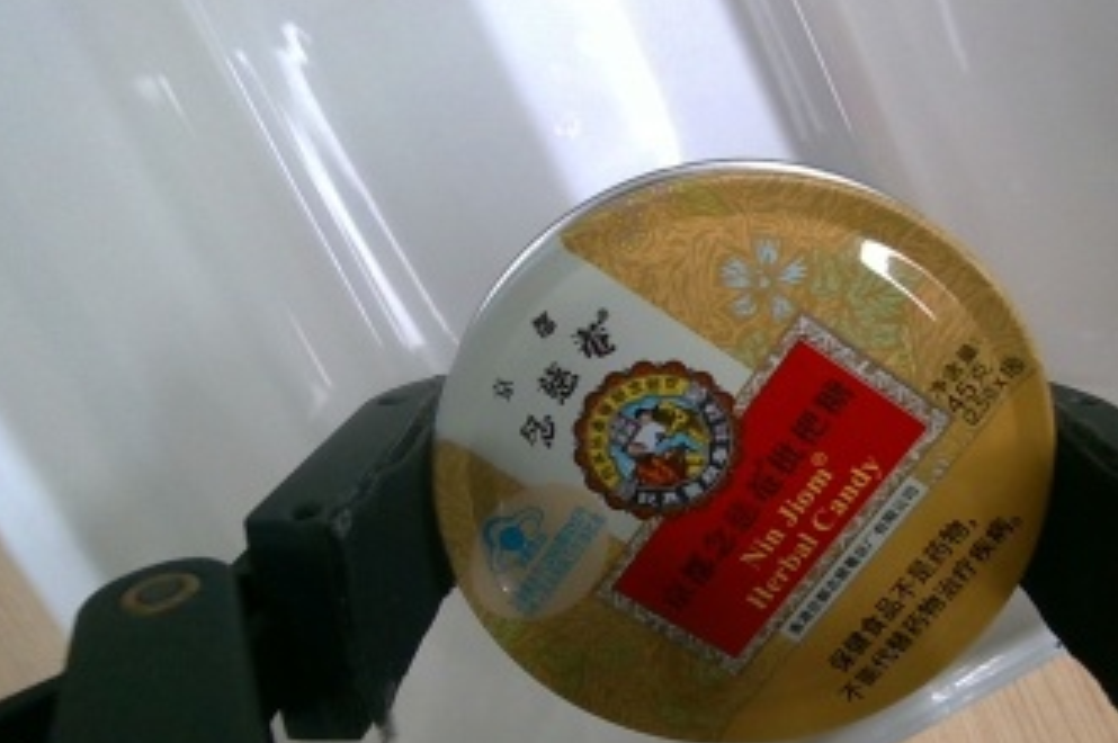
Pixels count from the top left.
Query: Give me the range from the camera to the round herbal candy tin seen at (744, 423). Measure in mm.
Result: Approximately 69 mm.
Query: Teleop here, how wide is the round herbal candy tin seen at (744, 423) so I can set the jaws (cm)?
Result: The round herbal candy tin seen at (744, 423): about 6.1 cm.
